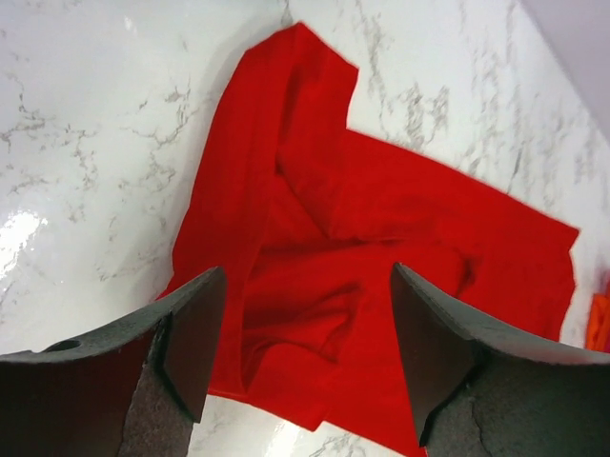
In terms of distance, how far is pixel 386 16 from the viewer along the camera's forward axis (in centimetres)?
36.7

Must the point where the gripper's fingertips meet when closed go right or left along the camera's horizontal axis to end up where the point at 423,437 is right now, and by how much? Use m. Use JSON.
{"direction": "right", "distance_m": 0.034}

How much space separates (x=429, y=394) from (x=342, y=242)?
0.22 m

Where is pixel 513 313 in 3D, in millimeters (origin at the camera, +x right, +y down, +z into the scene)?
(245, 101, 447)

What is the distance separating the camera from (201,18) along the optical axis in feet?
0.88

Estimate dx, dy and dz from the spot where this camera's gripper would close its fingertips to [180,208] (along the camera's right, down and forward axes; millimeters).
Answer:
(-87, -33, 104)

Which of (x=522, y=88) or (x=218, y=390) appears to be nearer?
(x=218, y=390)

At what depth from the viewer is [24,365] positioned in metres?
0.05

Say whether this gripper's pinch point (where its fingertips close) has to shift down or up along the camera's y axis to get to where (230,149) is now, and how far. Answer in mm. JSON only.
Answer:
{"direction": "up", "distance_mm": 75}

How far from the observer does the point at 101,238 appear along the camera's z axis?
22.8 centimetres

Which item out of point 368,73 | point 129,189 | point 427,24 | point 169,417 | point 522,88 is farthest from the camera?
point 522,88

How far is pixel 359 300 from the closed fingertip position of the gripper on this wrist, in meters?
0.18

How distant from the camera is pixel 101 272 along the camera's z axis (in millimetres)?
227

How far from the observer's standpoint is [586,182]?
0.59 meters

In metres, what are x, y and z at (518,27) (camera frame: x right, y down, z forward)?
(0.282, -0.274, 0.499)

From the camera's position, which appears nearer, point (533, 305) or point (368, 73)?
point (368, 73)

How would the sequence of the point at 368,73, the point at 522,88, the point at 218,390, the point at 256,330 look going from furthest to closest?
the point at 522,88, the point at 368,73, the point at 256,330, the point at 218,390

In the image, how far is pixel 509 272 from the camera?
1.470 ft

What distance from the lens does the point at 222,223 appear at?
0.25m

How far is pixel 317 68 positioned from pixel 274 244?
0.15 meters

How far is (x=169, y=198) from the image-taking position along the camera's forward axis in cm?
25.0

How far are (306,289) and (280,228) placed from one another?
0.174ft

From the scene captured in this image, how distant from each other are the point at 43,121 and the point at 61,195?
44mm

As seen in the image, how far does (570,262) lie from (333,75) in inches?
16.97

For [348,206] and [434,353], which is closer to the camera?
[434,353]

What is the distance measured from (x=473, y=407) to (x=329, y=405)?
24.0 cm

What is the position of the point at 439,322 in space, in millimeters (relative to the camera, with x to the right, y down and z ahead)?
(32, 23, 92)
